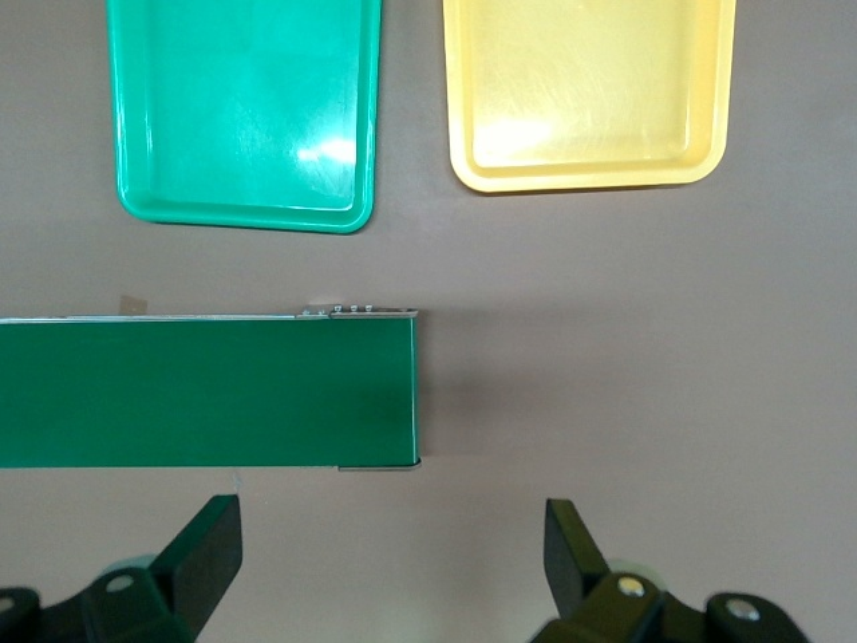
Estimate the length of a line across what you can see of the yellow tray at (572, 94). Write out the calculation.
Actual size ≈ 26.6 cm
Edges: (447, 95), (727, 95)
Size in pixels = 727 − 447 = 280 px
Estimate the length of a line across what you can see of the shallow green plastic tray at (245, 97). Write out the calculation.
Actual size ≈ 25.3 cm
Edges: (114, 116), (375, 116)
Size in pixels = 375 − 114 = 261 px
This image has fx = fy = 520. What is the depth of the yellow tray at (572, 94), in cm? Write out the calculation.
Distance from the camera = focal length × actual size ÷ size in pixels = 520 × 26.6 ÷ 280 = 49.4 cm
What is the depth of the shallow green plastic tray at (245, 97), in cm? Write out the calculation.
Distance from the camera = focal length × actual size ÷ size in pixels = 520 × 25.3 ÷ 261 = 50.4 cm
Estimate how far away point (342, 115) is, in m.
0.517
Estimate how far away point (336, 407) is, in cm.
50.4
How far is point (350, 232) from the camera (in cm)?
54.0
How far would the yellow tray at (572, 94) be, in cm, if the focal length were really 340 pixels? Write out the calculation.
Distance from the camera = focal length × actual size ÷ size in pixels = 340 × 26.6 ÷ 280 = 32.3 cm
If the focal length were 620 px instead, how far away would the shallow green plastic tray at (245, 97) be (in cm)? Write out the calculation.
Distance from the camera = focal length × actual size ÷ size in pixels = 620 × 25.3 ÷ 261 = 60.1 cm
